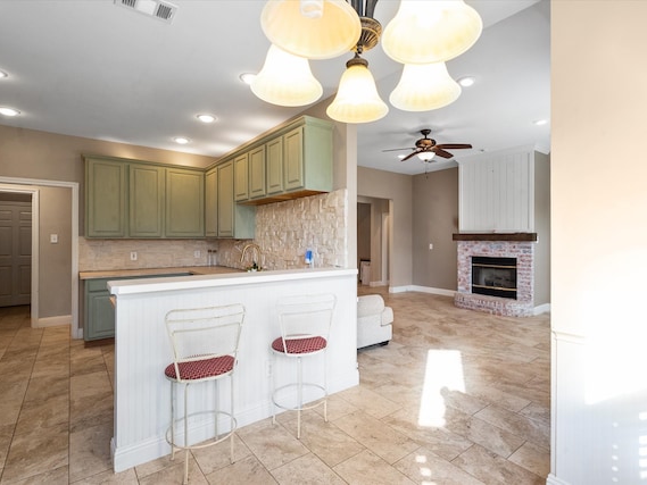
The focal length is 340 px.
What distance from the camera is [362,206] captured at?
10422mm

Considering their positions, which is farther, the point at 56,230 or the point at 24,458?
the point at 56,230

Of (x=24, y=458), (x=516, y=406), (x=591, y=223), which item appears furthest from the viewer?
(x=516, y=406)

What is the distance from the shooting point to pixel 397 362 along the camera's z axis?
362 centimetres

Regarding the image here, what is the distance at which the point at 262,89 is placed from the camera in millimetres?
1559

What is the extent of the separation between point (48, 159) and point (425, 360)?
17.9 ft

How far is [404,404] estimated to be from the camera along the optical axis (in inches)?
106

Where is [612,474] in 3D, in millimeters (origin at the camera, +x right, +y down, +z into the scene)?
(1353, 1085, 1506)

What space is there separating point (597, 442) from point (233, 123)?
4.37 meters

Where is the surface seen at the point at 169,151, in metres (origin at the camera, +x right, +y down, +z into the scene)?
(-2.44, -1.46, 5.48)

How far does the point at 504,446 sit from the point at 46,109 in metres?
5.41

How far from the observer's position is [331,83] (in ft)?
10.3

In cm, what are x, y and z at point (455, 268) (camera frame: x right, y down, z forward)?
(301, 59, 748)

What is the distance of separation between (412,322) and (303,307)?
3203 millimetres

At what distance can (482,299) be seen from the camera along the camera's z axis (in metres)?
6.14

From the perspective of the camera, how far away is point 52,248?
210 inches

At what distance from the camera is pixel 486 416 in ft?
8.18

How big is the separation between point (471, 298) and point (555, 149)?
5.13m

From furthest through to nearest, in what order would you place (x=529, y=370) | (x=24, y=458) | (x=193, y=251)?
1. (x=193, y=251)
2. (x=529, y=370)
3. (x=24, y=458)

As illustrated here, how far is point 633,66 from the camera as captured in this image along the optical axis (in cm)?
144

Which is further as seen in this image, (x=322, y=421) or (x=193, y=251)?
(x=193, y=251)

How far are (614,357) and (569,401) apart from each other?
1.05 ft

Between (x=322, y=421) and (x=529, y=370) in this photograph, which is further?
(x=529, y=370)
